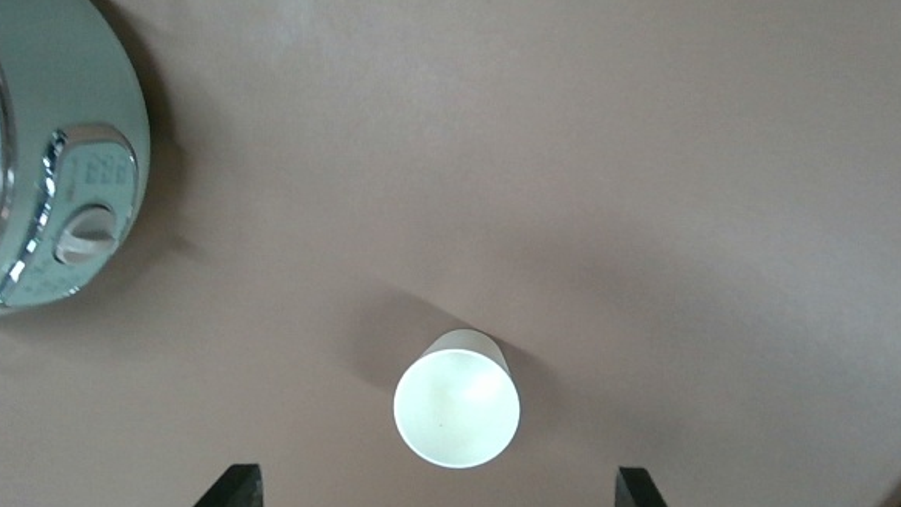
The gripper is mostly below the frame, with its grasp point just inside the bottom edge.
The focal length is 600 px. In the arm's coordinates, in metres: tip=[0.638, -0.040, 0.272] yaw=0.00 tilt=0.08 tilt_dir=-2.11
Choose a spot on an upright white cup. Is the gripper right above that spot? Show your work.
Upright white cup: at (458, 399)
Spot straight below the gripper: (477, 300)
Gap right in the image ~ -0.010 m
Gap up in the image ~ -0.048 m
Image right, in the arm's axes = (cos(yaw), sin(yaw)) = (cos(0.00), sin(0.00)) = (1.000, 0.000)
Image up, in the arm's axes = (-sin(yaw), cos(yaw)) = (0.000, 1.000)
Move = gap right * image right + gap up * image up = -0.010 * (1.000, 0.000) + (-0.048) * (0.000, 1.000) = (-0.010, -0.048) m
Target = tip + move = (0.638, -0.040) + (-0.010, -0.048) = (0.628, -0.088) m
Distance to move = sqrt((-0.010)**2 + (-0.048)**2) = 0.049 m
Lined up (within 0.02 m)? 0.049 >= 0.02, so no
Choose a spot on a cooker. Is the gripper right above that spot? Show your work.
Cooker: at (53, 189)
Spot straight below the gripper: (477, 300)
Gap right in the image ~ -0.222 m
Gap up in the image ~ 0.086 m
Image right, in the arm's axes = (cos(yaw), sin(yaw)) = (cos(0.00), sin(0.00)) = (1.000, 0.000)
Image up, in the arm's axes = (-sin(yaw), cos(yaw)) = (0.000, 1.000)
Move = gap right * image right + gap up * image up = -0.222 * (1.000, 0.000) + 0.086 * (0.000, 1.000) = (-0.222, 0.086) m
Target = tip + move = (0.638, -0.040) + (-0.222, 0.086) = (0.416, 0.046) m
Distance to move = sqrt((-0.222)**2 + 0.086**2) = 0.238 m
Lined up (within 0.02 m)? 0.238 >= 0.02, so no
